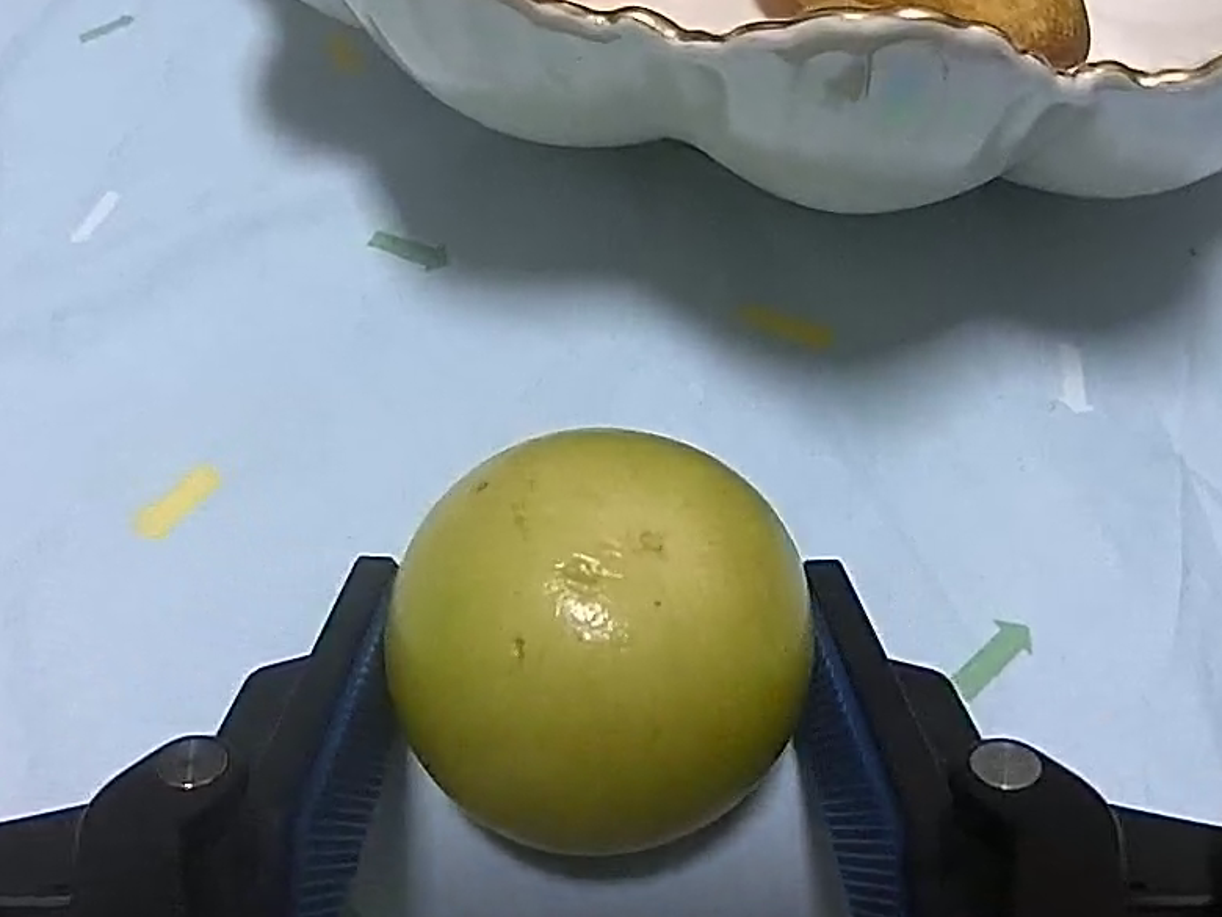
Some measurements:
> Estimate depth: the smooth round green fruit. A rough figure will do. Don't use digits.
nine centimetres
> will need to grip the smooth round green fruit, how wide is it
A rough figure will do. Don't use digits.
four centimetres
